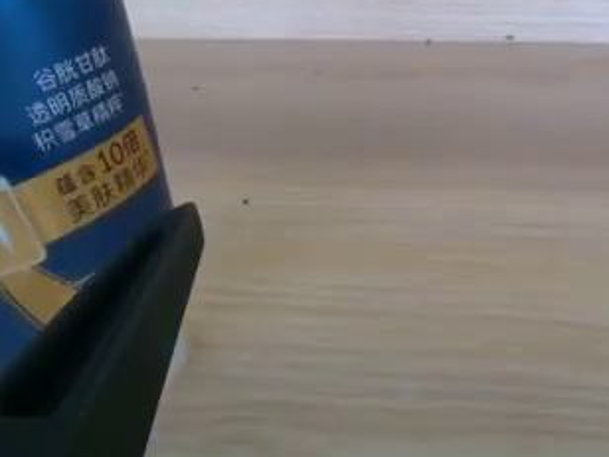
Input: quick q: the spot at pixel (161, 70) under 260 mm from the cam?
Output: No
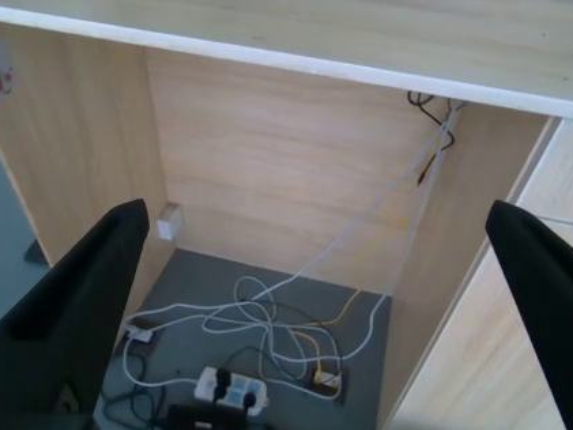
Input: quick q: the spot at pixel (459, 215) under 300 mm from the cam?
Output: No
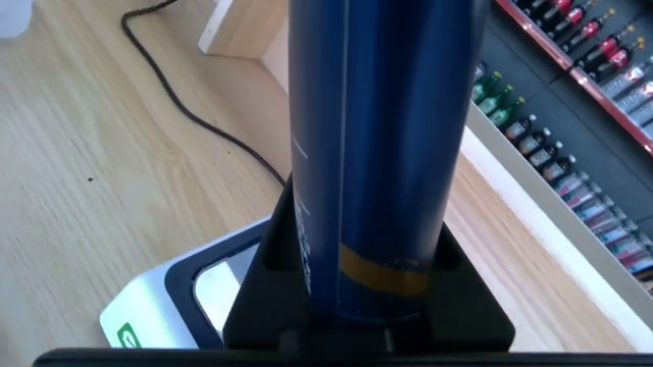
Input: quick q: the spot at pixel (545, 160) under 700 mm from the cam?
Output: No
